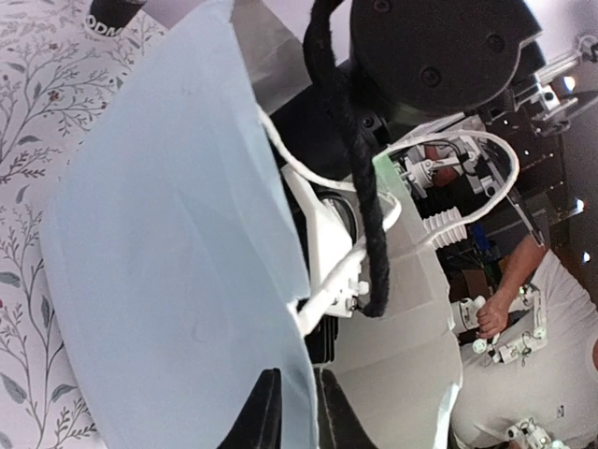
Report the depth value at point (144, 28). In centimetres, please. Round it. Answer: 45 centimeters
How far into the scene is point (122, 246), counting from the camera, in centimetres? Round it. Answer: 15 centimeters
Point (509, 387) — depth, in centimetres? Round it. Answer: 66 centimeters
